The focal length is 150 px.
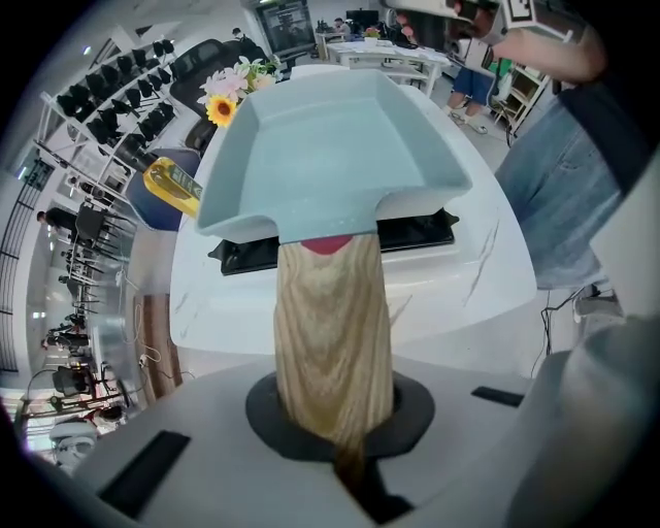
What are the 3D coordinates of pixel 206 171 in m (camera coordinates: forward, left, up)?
(0.316, 0.341, 0.256)

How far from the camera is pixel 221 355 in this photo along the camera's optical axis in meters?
0.20

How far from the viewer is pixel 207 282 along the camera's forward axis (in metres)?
0.23

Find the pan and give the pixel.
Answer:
(330, 155)

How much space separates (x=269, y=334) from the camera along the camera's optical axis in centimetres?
20.0

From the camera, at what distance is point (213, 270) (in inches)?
9.26

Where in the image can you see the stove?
(411, 231)

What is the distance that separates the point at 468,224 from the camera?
0.654 ft

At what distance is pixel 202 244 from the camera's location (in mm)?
252

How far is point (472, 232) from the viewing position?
196mm

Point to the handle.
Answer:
(331, 330)

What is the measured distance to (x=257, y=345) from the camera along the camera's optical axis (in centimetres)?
19.9
